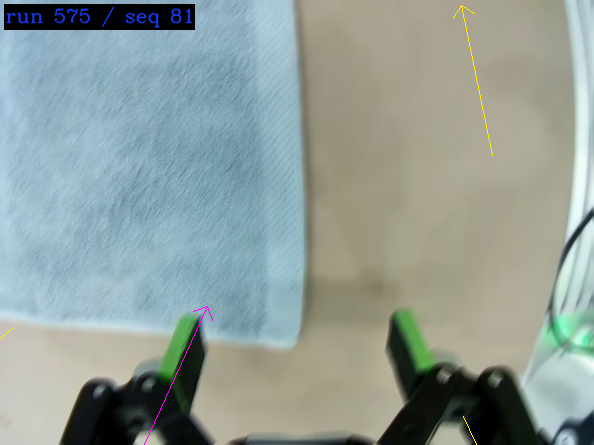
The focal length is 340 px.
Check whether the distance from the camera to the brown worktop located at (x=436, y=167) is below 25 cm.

yes

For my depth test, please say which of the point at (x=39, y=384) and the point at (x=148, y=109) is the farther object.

point at (x=39, y=384)

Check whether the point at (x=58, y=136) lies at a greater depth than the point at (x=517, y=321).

no

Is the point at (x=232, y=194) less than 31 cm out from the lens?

yes

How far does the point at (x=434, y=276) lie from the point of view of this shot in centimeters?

15.4

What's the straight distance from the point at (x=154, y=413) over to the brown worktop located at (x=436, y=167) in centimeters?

14.1

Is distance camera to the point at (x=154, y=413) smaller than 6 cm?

no

